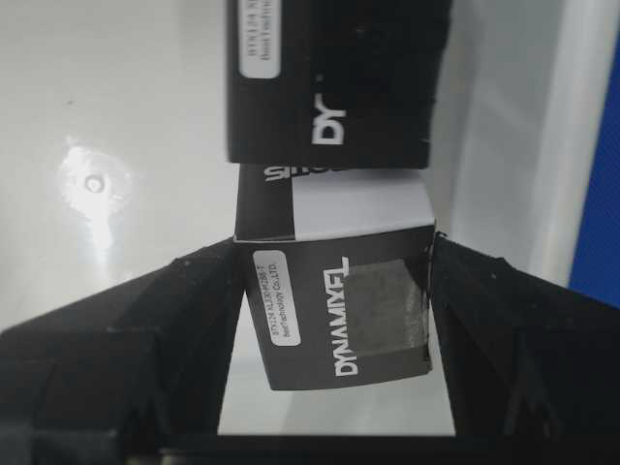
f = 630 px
[request] How far from the camera would you say pixel 295,54 is? No need to be exact. Tell me briefly.
[reply] 115 mm from the camera.
[request] Give the depth of pixel 73,333 relative to the camera. No need to be exact. Tell me briefly.
[reply] It's roughly 88 mm from the lens.
[request] What depth does the camera see pixel 382,222 at? No need to be exact. Tell me briefly.
[reply] The camera is 143 mm from pixel 382,222.
[request] Estimate how far from the lens pixel 104,87 is. No need to be exact. Tell me briefly.
[reply] Looks like 184 mm.
[request] i need the depth for pixel 448,72
No need to be exact. Tell me briefly.
[reply] 187 mm from the camera.
[request] what depth is pixel 110,137 at
No need to be exact. Tell me briefly.
[reply] Roughly 192 mm from the viewpoint.
[request] How long would a straight line from pixel 295,54 to pixel 73,333 be? No need to be exact. Tell me briefly.
[reply] I'd say 62 mm.
[request] is pixel 32,133 closer than 80 mm to the camera
(yes/no)
[reply] no
